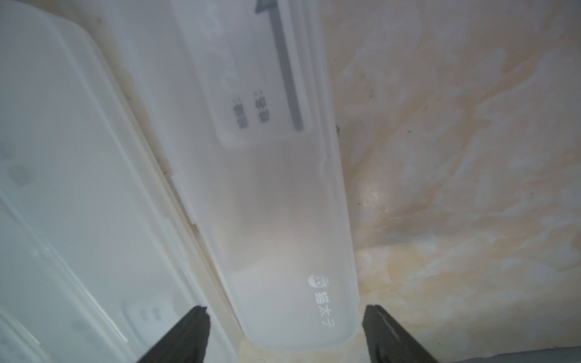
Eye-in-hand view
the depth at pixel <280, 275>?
around 12.4cm

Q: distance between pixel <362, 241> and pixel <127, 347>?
around 16.7cm

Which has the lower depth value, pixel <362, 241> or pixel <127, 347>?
pixel <362, 241>

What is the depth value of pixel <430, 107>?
around 8.7cm

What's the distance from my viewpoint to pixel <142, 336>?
around 13.1cm

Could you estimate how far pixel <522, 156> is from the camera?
around 9.0cm

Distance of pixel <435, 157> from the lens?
around 9.4cm

